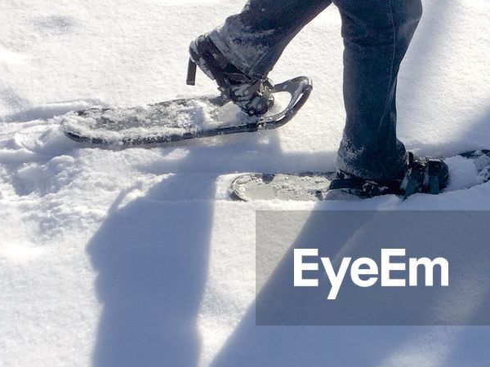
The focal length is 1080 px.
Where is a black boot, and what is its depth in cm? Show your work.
Location: (398, 185)
Edge pixels: (327, 189), (448, 174)
Size in pixels = √((448 - 327)² + (189 - 174)²) = 122 px
Physical size ≈ 30.0 cm
Distance = focal length × physical size / size in pixels = 1080 × 30.0 / 122 = 265.6 cm
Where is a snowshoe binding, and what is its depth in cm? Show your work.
Location: (229, 77)
Edge pixels: (189, 47), (269, 108)
Size in pixels = √((269 - 189)² + (108 - 47)²) = 101 px
Physical size ≈ 26.2 cm
Distance = focal length × physical size / size in pixels = 1080 × 26.2 / 101 = 280.2 cm
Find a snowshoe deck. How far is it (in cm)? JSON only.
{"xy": [319, 182], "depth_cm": 270.1}
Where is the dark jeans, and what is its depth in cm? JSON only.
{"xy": [363, 21], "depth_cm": 234.9}
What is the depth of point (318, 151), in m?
2.829
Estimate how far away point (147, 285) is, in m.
2.429
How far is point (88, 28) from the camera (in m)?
3.237
